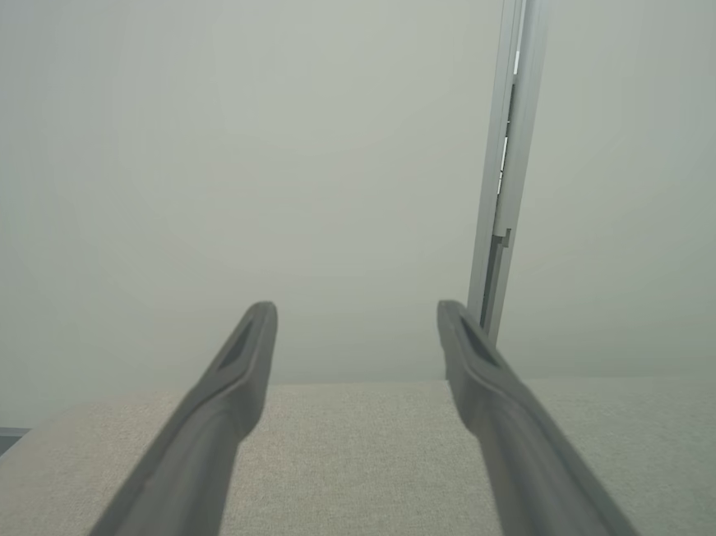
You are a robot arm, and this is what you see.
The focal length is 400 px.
From where this photo was taken, how far away is the worktop seen at column 348, row 464?
Options: 32.8 cm | 21.1 cm
32.8 cm

Between the spot at pixel column 257, row 449 and the post seen at column 509, row 177, which is further from where the shot was taken?
Options: the spot at pixel column 257, row 449 | the post seen at column 509, row 177
the post seen at column 509, row 177

Along the viewing direction, how far away is the spot at pixel column 146, row 191?
Options: 35.0 cm | 59.7 cm | 20.5 cm | 101.8 cm
59.7 cm

dist the worktop seen at column 348, row 464 to the post seen at column 509, row 177?
Options: 48.9 cm | 92.9 cm
48.9 cm

Between the spot at pixel column 362, row 438 and the spot at pixel column 680, row 66, which is further from where the shot was taken?
Options: the spot at pixel column 362, row 438 | the spot at pixel column 680, row 66
the spot at pixel column 680, row 66

Checking: how far is the spot at pixel column 25, row 161 from my camera right now?
Options: 56.1 cm | 30.1 cm
56.1 cm

